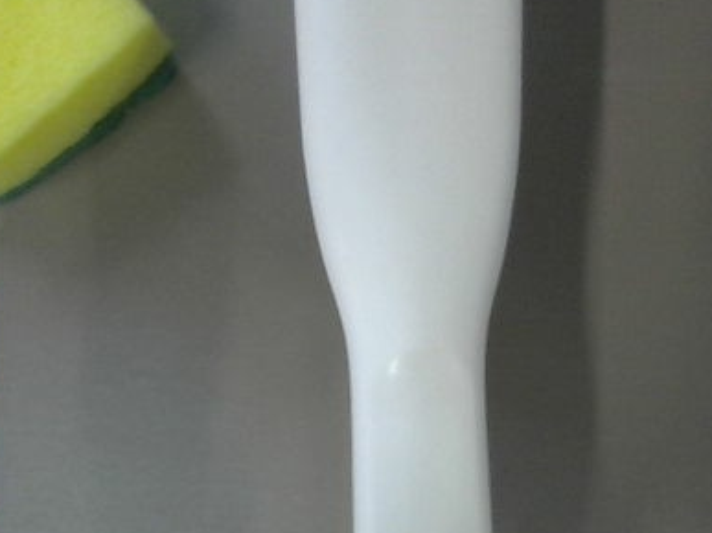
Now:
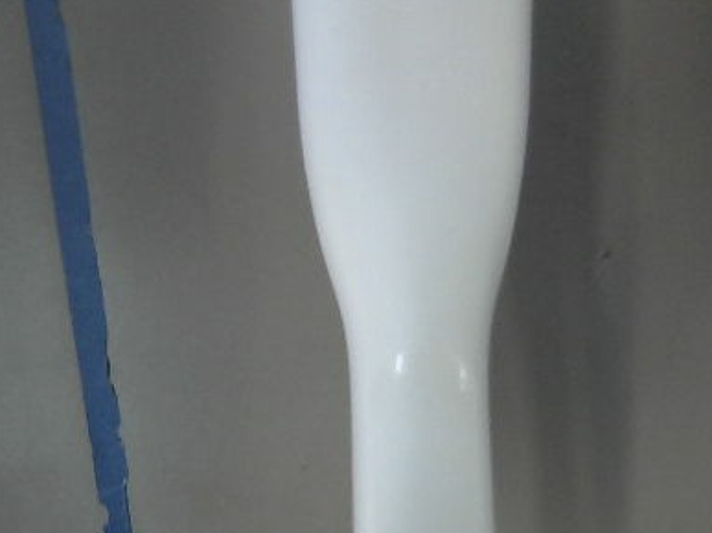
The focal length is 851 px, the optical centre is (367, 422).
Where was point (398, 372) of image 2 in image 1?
moved
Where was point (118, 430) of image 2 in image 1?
out of view
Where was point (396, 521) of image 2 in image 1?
moved
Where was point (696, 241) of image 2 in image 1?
out of view
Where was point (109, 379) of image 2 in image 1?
out of view
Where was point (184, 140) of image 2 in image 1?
out of view
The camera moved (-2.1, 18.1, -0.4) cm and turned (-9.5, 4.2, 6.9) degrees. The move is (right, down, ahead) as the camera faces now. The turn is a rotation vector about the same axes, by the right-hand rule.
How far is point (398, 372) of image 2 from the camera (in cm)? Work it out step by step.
In image 1: it moved, so can't triangulate
Depth ≈ 14.2 cm
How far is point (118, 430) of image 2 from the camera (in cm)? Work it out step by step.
In image 1: out of view, so can't triangulate
Depth ≈ 25.7 cm
